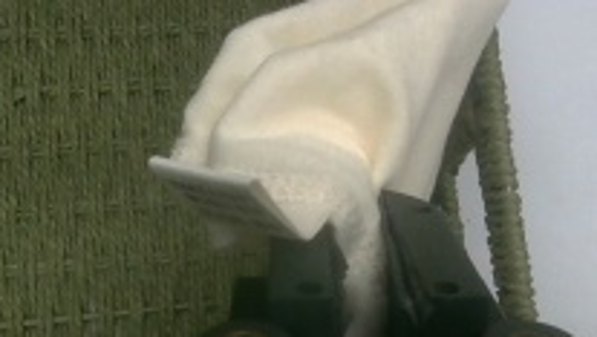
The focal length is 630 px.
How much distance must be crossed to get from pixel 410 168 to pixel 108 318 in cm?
18.4

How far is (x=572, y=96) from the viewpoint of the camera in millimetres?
330

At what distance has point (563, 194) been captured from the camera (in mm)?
318

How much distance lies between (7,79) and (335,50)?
210mm

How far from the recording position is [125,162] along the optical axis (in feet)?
0.913

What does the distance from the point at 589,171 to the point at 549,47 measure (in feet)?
0.224

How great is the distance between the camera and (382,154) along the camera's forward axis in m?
0.116

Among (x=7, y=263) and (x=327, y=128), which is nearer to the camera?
(x=327, y=128)

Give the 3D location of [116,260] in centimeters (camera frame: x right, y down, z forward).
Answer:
(-7.9, 4.0, 26.9)

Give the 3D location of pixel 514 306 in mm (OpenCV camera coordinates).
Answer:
(62, 40, 178)

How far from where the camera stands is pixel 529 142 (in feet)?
1.053

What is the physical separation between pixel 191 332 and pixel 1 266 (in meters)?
0.085

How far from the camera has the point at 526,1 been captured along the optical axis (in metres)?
0.337

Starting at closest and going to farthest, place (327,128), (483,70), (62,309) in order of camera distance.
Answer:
(327,128) < (483,70) < (62,309)

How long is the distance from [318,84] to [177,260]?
0.174 metres

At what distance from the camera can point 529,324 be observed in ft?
0.243

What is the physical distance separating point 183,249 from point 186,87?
0.074 metres

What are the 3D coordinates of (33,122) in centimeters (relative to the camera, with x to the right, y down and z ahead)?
(-11.7, -2.0, 27.6)

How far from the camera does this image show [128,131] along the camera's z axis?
0.923ft

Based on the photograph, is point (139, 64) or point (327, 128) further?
point (139, 64)

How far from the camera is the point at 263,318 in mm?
80

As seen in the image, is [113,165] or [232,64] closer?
[232,64]

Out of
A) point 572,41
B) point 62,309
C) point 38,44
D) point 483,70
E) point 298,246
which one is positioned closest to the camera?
point 298,246
